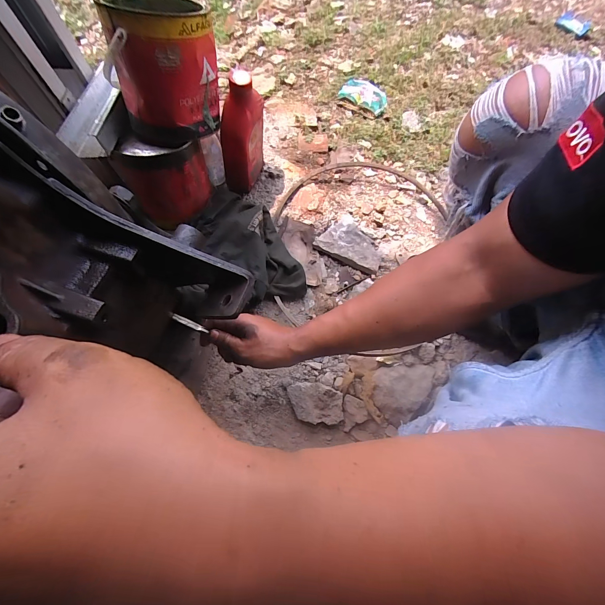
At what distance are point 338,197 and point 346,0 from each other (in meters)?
1.25

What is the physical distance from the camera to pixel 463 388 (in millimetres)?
233

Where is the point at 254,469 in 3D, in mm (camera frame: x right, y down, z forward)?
(-13, 45, 80)

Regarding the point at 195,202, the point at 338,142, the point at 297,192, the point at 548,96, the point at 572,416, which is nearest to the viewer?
the point at 572,416

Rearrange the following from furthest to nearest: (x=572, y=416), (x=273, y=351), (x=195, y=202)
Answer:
1. (x=195, y=202)
2. (x=273, y=351)
3. (x=572, y=416)

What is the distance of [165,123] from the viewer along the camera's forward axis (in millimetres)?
470

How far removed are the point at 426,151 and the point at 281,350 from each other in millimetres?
772

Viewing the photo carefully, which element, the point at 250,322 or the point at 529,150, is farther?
the point at 250,322

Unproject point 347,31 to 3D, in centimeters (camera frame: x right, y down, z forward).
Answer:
(17.6, -105.5, 117.5)

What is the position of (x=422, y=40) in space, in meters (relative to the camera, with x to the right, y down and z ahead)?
(0.427, -0.928, 1.073)

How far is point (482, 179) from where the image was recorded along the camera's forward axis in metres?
0.30

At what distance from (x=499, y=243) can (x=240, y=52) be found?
137.4cm

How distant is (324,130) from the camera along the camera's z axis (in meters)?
0.86

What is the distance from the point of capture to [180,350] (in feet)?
1.62

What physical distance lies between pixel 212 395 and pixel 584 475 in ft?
1.60

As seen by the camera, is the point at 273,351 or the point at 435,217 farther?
the point at 435,217

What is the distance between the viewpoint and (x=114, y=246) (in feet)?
1.02

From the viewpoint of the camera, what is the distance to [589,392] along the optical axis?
0.680 feet

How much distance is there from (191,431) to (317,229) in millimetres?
640

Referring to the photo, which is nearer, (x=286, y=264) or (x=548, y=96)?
(x=548, y=96)

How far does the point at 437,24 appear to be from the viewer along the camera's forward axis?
45.20 inches

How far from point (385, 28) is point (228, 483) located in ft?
5.34

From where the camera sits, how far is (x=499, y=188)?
11.72 inches
